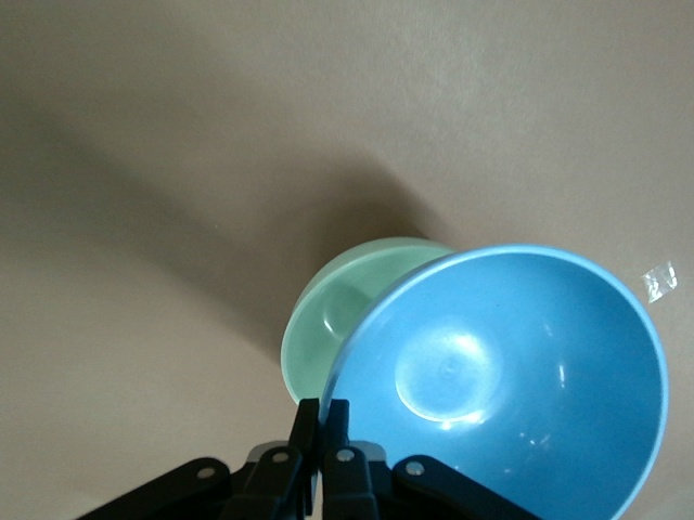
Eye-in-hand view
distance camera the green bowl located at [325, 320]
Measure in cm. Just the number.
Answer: 24.6
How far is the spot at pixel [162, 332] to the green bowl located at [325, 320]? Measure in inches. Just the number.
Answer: 4.3
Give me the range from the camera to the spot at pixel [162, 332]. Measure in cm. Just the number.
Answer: 26.7
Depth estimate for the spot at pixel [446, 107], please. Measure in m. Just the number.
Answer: 0.231
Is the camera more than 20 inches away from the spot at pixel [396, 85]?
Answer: no
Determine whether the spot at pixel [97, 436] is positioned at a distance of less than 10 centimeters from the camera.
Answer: no
